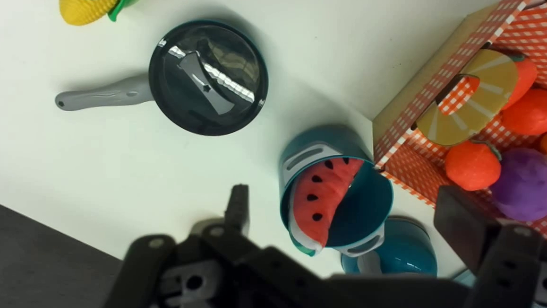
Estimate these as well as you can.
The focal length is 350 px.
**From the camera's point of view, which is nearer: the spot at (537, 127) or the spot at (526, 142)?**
spot at (537, 127)

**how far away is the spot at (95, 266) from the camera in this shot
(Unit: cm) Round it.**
99

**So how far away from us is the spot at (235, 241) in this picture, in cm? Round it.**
11

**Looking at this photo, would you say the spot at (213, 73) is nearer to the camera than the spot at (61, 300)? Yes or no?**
yes

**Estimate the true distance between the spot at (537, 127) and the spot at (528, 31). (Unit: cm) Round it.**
11

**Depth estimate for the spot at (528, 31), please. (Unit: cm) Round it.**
29

